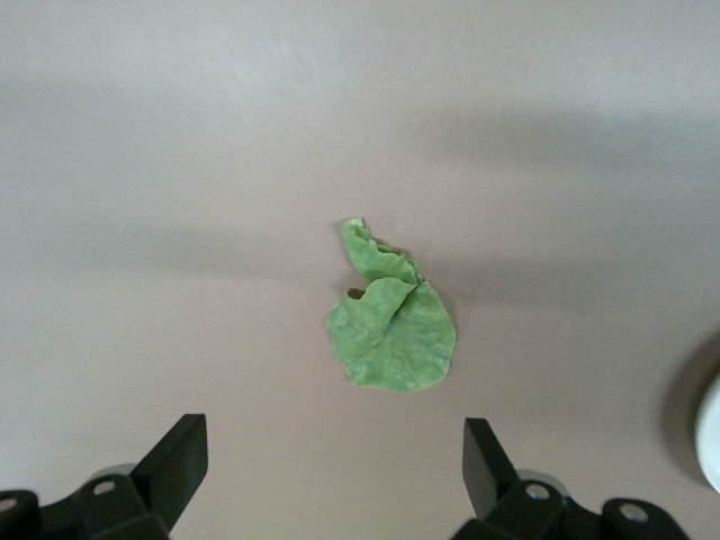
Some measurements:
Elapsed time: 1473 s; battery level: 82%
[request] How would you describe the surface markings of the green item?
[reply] It has mottled lighter and darker green patches.
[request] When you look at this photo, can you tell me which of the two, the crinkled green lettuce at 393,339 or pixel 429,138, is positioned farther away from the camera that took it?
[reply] Farther: the crinkled green lettuce at 393,339
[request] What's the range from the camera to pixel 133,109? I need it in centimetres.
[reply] Close to 30.9cm.
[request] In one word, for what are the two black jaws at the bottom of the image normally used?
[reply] Gripping
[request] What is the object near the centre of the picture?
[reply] A green lettuce leaf
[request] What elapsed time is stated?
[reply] The stated elapsed time is 1473 s.
